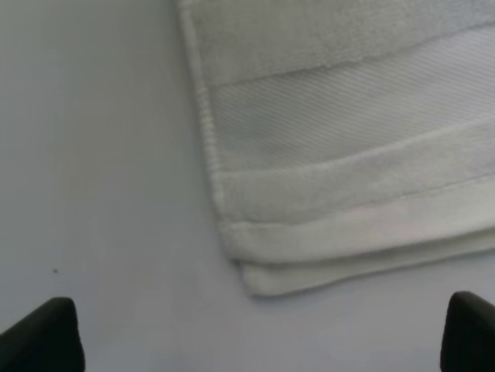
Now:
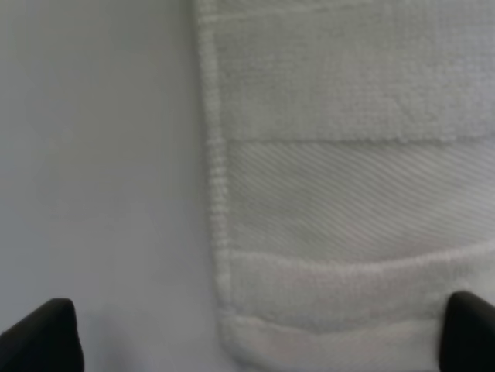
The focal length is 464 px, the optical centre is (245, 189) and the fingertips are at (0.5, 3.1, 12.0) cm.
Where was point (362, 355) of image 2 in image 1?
[327, 240]
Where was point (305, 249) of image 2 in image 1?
[274, 159]
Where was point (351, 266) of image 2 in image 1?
[307, 166]
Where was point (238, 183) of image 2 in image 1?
[220, 118]
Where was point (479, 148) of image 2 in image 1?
[381, 65]
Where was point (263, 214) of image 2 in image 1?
[241, 139]
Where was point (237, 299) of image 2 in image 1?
[230, 210]
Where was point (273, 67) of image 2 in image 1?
[234, 29]
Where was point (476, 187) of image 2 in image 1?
[385, 95]
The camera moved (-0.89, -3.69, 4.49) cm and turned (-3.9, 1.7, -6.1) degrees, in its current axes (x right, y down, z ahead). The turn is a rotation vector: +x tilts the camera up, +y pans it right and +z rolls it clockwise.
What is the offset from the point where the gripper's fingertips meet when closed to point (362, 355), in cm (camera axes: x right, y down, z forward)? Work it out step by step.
Match in image 1: (327, 240)
Lens distortion: small
Corrected for the turn = (327, 240) rotated by (3.9, -1.7, 6.1) degrees = (308, 216)
Disparity in y = 216 - 355 = -139 px
Pixels from centre = 216 - 189 = 27 px
Depth = (focal length · move down - pixels from centre · move ahead) / disparity = (464 · (-3.69) - 27 · 4.49) / (-139) = (-1712.16 - 121.23) / (-139) = -1833.39 / (-139) = 13.2 cm
Right of the camera = (x - centre x) · depth / focal length = (362 - 245) · 13.2 / 464 = 3.3 cm
Down from the camera = (y - centre y) · depth / focal length = (355 - 189) · 13.2 / 464 = 4.7 cm
From the fingertips = (right, down, depth) - fingertips = (3.3, 4.7, 13.2) - (0.5, 3.1, 12.0) = (2.8, 1.6, 1.2) cm
Is that point where the fingertips would close? no
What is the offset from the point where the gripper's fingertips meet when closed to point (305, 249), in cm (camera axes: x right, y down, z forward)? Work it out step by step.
Match in image 1: (274, 159)
Lens distortion: small
Corrected for the turn = (274, 159) rotated by (3.9, -1.7, 6.1) degrees = (265, 130)
Disparity in y = 130 - 249 = -119 px
Pixels from centre = 130 - 189 = -59 px
Depth = (focal length · move down - pixels from centre · move ahead) / disparity = (464 · (-3.69) - (-59) · 4.49) / (-119) = (-1712.16 - (-264.91)) / (-119) = -1447.25 / (-119) = 12.2 cm
Right of the camera = (x - centre x) · depth / focal length = (305 - 245) · 12.2 / 464 = 1.6 cm
Down from the camera = (y - centre y) · depth / focal length = (249 - 189) · 12.2 / 464 = 1.6 cm
From the fingertips = (right, down, depth) - fingertips = (1.6, 1.6, 12.2) - (0.5, 3.1, 12.0) = (1.1, -1.5, 0.2) cm
Is that point where the fingertips would close? maybe
